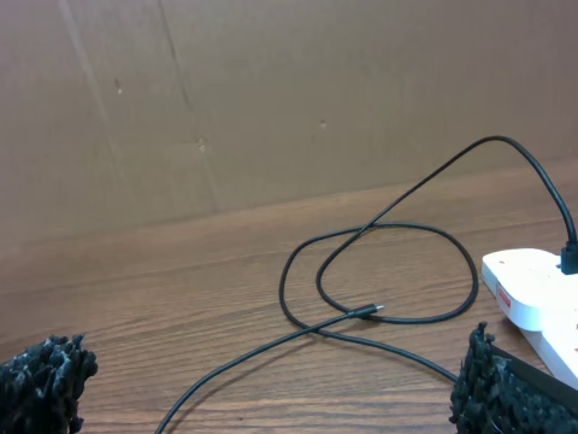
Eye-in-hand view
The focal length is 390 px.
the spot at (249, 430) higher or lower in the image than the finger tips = lower
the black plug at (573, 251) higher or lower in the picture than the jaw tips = higher
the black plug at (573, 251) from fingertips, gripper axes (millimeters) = right: 209 / down: 65 / forward: 167
